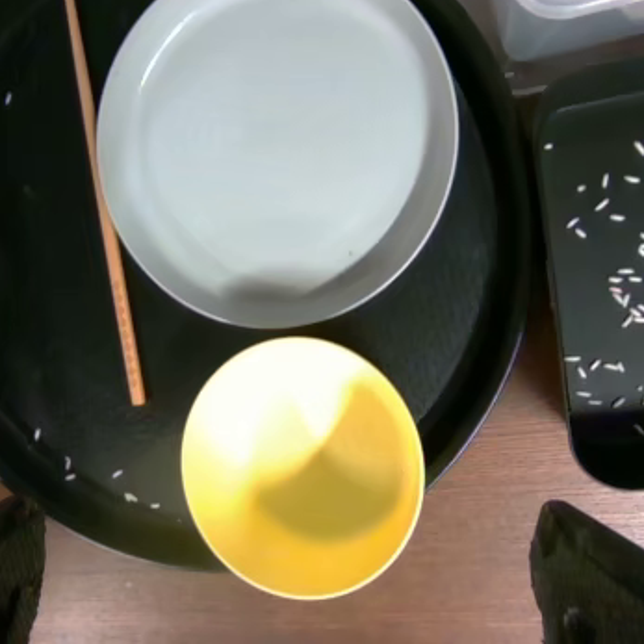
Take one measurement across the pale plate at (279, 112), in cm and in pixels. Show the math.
Actual size ≈ 18.7 cm
Opposite edges: (99, 152), (455, 152)
Size in pixels = 455 - 99 = 356 px
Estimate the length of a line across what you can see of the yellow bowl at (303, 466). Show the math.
Actual size ≈ 12.1 cm
Opposite edges: (303, 338), (303, 598)
Size in pixels = 598 - 338 = 260 px
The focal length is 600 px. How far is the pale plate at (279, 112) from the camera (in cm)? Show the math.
Distance from the camera = focal length * actual size / size in pixels = 600 * 18.7 / 356 = 31.5 cm
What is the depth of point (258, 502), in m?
0.320
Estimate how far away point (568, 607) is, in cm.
8.2
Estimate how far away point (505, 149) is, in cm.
28.8
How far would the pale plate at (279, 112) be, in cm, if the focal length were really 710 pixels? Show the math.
Distance from the camera = focal length * actual size / size in pixels = 710 * 18.7 / 356 = 37.3 cm
